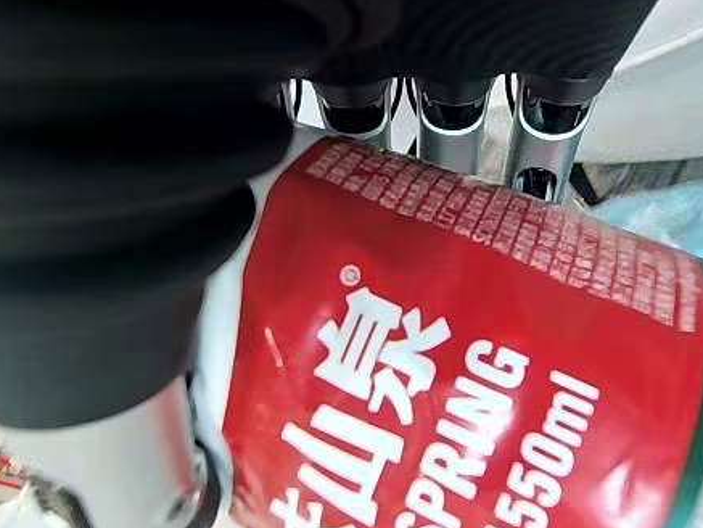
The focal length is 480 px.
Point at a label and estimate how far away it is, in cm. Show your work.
Position in the image: (481, 372)
Opposite edges: (239, 333), (701, 480)
Size in the image = sqrt((701 - 239)^2 + (480 - 333)^2) = 485 px
Physical size: about 7.3 cm
Distance from the camera = focal length * physical size / size in the image = 480 * 7.3 / 485 = 7.2 cm
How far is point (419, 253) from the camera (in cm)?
8.2
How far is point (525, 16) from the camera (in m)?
0.065
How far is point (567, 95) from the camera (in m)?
0.095
